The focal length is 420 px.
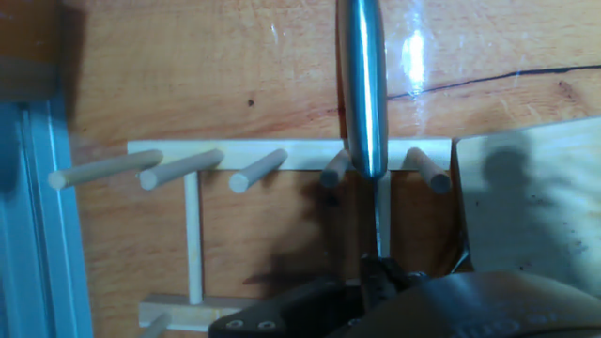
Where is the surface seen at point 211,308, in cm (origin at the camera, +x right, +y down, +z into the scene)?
(-6.7, 9.7, 30.1)

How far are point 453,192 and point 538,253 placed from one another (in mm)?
61

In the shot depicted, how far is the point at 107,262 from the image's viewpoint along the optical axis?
1.066 feet

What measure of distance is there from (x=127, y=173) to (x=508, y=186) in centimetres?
26.0

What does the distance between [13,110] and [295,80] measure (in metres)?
0.216

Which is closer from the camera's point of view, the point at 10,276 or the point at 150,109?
the point at 150,109

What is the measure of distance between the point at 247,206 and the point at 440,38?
0.560ft

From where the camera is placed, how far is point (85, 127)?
31.3 cm

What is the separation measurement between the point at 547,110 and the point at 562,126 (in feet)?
0.065

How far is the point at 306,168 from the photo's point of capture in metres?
0.283

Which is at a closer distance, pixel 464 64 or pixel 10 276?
pixel 464 64

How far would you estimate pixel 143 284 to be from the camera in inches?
12.71

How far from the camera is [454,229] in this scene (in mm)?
285

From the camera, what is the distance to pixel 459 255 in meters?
0.282

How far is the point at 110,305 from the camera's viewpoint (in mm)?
330

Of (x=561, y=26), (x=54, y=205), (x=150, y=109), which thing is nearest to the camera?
(x=561, y=26)

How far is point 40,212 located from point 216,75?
17.7 centimetres

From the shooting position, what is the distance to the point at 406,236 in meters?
0.290

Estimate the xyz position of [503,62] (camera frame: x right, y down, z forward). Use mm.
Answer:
(123, -68, 266)

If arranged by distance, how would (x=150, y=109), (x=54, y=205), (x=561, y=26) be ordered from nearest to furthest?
(x=561, y=26) → (x=150, y=109) → (x=54, y=205)

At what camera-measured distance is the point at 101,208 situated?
1.049 feet

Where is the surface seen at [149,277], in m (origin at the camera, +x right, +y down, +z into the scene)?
(-0.118, 0.080, 0.321)

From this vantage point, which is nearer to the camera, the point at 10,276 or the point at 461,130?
the point at 461,130
